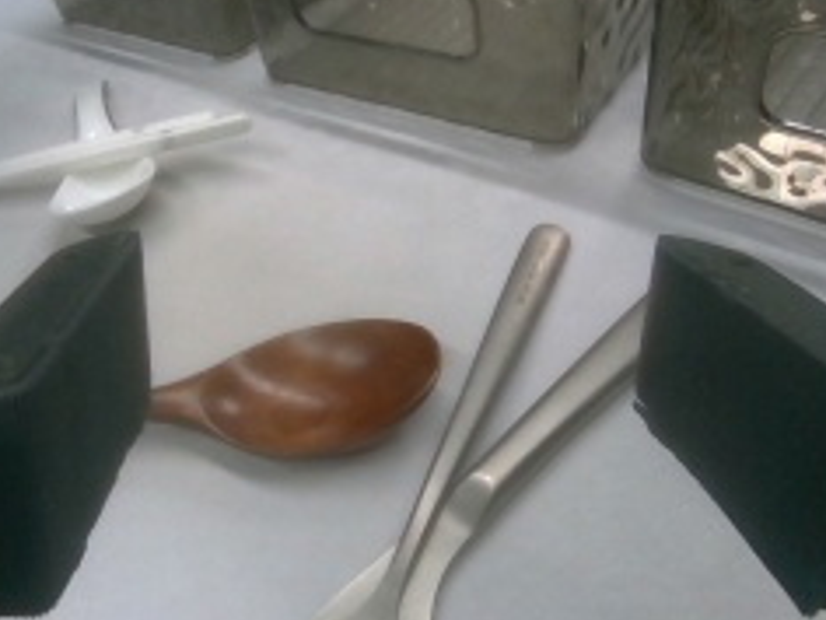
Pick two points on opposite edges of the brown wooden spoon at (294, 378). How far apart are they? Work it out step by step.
Actual size ≈ 3.3 cm
Opposite edges: (289, 335), (304, 457)
Size in the image = √((304 - 289)² + (457 - 335)²) = 123 px
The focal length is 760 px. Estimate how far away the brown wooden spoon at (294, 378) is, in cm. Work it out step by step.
Depth = focal length · actual size / size in the image = 760 · 3.3 / 123 = 20.4 cm
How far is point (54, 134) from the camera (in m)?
0.355
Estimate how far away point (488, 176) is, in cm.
27.4
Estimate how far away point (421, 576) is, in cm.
17.0
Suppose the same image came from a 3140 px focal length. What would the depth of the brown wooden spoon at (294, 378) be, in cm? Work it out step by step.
Depth = focal length · actual size / size in the image = 3140 · 3.3 / 123 = 84.2 cm
